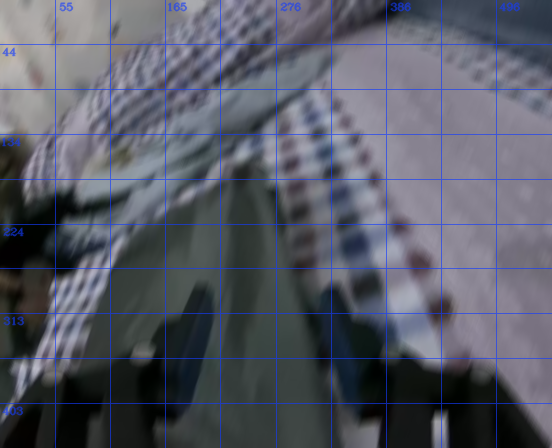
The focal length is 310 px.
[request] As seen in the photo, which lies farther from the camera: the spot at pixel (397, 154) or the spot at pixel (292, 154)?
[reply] spot at pixel (292, 154)
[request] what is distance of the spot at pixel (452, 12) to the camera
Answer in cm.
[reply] 51.9
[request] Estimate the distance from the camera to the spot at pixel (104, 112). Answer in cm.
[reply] 82.3
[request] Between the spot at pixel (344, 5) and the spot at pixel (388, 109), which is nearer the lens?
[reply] spot at pixel (388, 109)
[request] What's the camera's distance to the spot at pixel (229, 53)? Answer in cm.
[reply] 74.3
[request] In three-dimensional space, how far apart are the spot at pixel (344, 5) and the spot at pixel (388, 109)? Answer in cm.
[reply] 49.0
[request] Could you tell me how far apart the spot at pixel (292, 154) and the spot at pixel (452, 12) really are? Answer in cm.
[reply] 55.2
